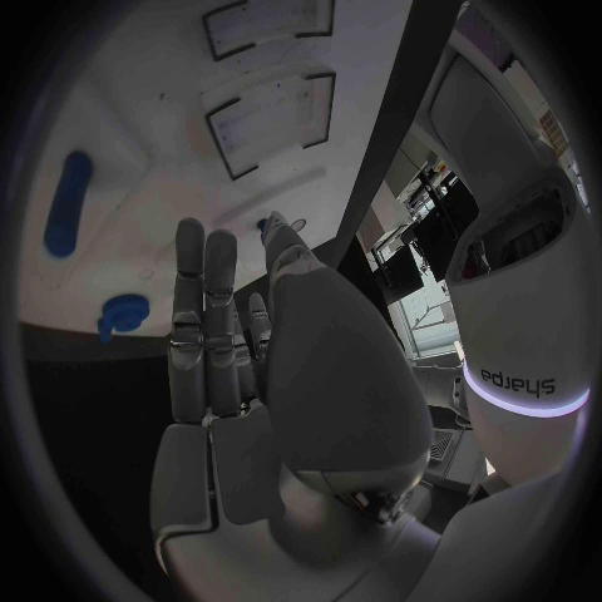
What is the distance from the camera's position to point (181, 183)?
8.7 centimetres

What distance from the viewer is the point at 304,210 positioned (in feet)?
0.582

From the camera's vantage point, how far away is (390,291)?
57.54 inches

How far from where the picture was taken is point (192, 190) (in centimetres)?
9.7

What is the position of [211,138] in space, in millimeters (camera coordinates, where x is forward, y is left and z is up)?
(76, 52, 78)

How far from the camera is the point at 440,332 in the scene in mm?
2789

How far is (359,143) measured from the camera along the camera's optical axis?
12.9cm

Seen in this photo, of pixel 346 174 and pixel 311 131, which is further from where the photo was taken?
pixel 346 174

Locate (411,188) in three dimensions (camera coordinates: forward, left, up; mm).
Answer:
(820, -715, 558)

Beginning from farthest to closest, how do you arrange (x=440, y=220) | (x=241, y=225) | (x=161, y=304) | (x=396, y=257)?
(x=396, y=257), (x=440, y=220), (x=161, y=304), (x=241, y=225)

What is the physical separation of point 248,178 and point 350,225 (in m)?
0.233

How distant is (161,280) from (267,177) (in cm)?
14.5

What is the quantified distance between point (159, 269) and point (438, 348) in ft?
14.372

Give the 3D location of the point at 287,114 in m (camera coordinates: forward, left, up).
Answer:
(0.070, 0.005, 0.080)

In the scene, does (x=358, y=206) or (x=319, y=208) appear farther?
(x=358, y=206)

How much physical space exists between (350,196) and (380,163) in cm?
5.5

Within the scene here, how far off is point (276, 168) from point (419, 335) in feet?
13.871

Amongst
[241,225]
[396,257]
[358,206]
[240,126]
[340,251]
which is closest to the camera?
[240,126]

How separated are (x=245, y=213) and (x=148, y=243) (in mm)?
88

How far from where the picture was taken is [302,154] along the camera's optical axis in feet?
0.389

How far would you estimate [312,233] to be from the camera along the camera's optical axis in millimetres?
247

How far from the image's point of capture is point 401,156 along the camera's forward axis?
71.6 centimetres

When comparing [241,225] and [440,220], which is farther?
[440,220]
